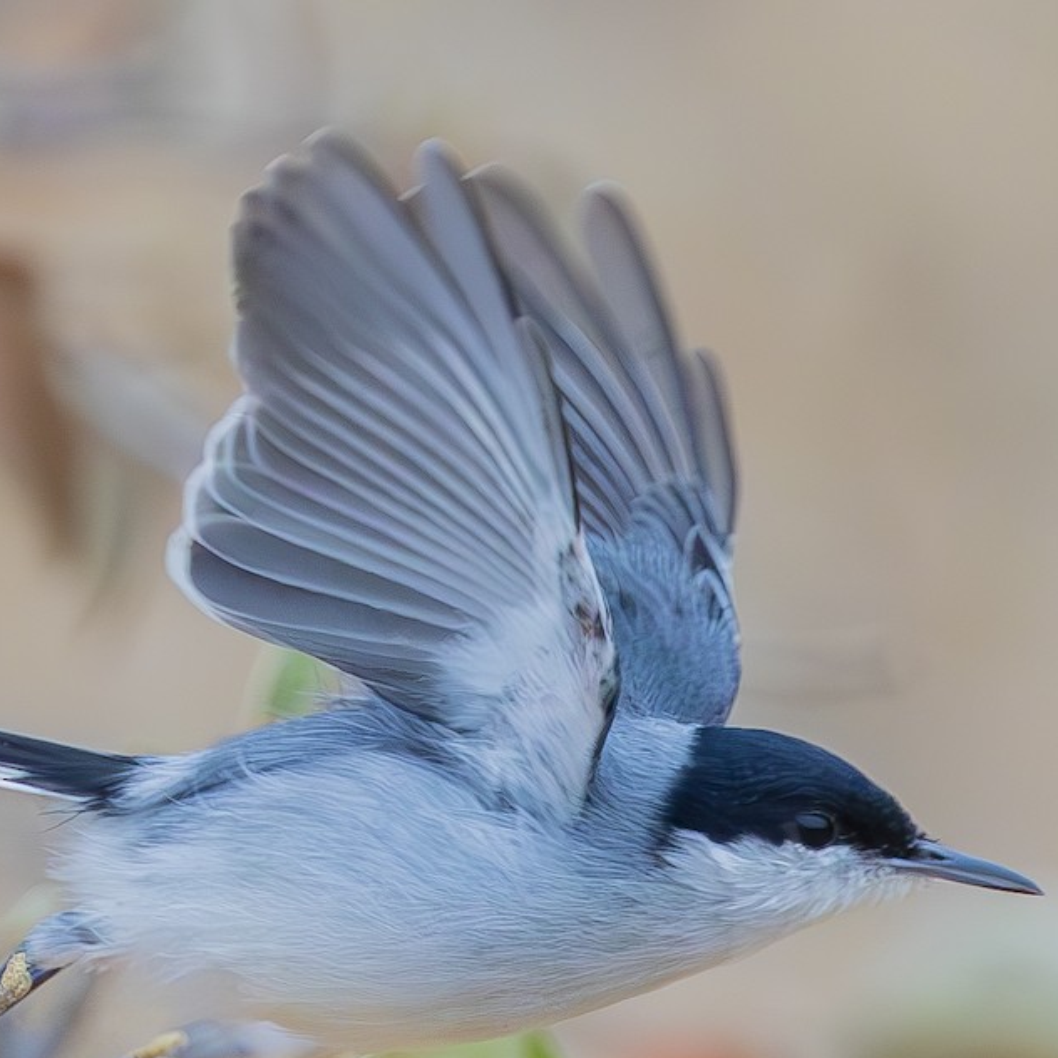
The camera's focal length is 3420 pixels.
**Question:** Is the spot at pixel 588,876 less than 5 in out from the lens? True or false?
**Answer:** False.

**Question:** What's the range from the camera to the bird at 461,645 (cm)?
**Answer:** Seen from the camera, the bird at 461,645 lies at a depth of 28 cm.

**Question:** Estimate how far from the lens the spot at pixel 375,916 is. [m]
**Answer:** From the viewpoint of this photo, the spot at pixel 375,916 is 0.27 m away.

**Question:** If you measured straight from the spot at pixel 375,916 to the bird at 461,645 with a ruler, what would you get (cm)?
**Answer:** The distance separating the spot at pixel 375,916 and the bird at 461,645 is roughly 2 cm.

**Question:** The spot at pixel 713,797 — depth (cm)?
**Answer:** Relative to the camera, the spot at pixel 713,797 sits at a depth of 28 cm.

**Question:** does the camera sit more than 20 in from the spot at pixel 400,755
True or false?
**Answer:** False.

